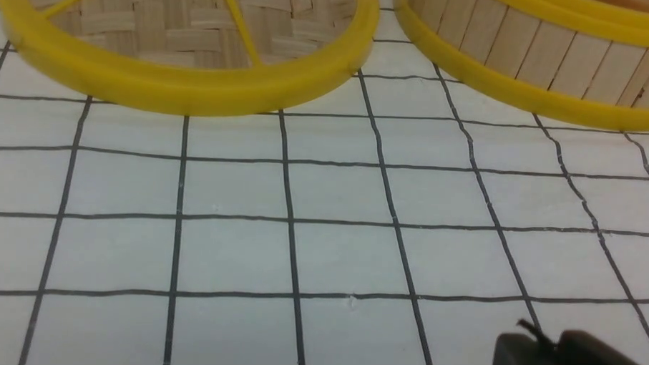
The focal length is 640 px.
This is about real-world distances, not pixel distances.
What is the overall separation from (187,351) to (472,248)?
0.136m

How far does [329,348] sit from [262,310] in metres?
0.030

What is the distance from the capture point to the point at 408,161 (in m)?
0.330

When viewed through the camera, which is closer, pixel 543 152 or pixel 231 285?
pixel 231 285

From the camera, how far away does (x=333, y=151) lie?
1.071ft

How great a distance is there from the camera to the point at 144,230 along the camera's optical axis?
0.270 metres

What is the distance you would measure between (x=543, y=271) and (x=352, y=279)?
0.288 feet

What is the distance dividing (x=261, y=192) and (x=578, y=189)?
6.38 inches

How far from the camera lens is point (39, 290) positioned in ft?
0.789

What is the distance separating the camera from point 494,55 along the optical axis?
0.371 metres

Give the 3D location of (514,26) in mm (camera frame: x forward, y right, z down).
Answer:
(358, 101, -83)

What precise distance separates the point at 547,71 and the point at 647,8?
5.6 cm

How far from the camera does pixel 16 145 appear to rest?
0.962ft

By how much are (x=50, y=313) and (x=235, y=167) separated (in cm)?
10.9

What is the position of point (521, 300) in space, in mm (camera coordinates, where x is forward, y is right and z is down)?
(276, 83, 50)

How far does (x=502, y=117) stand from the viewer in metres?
0.370

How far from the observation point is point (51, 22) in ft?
1.087

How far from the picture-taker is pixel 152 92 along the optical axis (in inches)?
12.46

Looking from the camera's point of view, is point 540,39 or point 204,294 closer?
point 204,294

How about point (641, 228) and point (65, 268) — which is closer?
point (65, 268)

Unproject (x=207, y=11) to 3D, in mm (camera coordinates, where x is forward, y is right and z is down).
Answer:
(345, -62, -91)
